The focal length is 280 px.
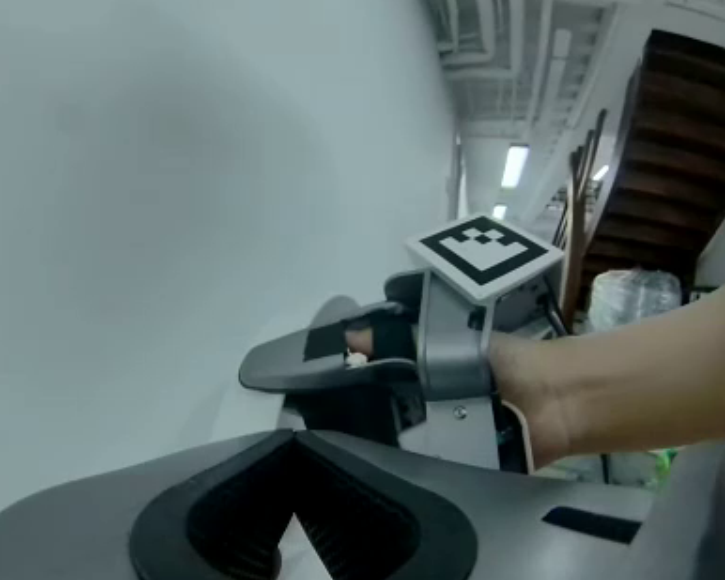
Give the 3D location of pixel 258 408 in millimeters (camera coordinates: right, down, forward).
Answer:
(-66, 80, 170)

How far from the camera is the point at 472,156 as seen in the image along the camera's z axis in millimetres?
3153

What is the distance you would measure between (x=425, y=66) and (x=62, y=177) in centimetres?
152.5

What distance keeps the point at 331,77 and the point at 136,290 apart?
48.9cm

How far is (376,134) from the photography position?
677mm

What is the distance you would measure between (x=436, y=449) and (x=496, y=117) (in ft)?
10.21

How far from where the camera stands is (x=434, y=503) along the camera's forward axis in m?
0.06

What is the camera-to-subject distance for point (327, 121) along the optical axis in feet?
1.51

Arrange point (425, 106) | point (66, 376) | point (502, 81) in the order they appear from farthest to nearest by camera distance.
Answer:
point (502, 81), point (425, 106), point (66, 376)

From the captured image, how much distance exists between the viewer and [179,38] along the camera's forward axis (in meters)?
0.18

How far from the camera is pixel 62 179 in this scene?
122 millimetres

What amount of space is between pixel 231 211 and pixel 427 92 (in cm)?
133.6

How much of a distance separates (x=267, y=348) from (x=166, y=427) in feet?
0.62

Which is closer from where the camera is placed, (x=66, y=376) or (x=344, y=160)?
(x=66, y=376)

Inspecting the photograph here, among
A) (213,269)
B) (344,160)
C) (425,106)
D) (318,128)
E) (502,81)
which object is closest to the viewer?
(213,269)

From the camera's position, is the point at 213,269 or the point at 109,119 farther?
the point at 213,269

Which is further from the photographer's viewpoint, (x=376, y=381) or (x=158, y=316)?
(x=158, y=316)

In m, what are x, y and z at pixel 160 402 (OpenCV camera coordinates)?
(-0.198, 0.117, 0.226)

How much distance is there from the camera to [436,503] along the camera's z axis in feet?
0.20

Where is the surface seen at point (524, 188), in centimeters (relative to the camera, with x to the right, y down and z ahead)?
(232.5, -139.0, 381.3)

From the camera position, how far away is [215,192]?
0.855 feet

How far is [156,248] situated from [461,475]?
0.871ft

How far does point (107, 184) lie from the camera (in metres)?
0.15
